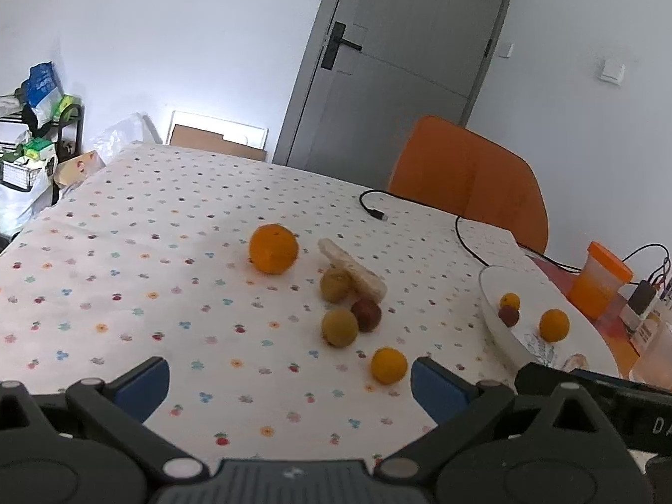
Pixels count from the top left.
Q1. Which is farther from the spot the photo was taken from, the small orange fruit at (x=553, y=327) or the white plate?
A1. the small orange fruit

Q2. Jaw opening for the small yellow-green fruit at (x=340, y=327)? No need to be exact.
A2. 3 cm

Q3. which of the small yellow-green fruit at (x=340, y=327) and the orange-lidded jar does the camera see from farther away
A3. the orange-lidded jar

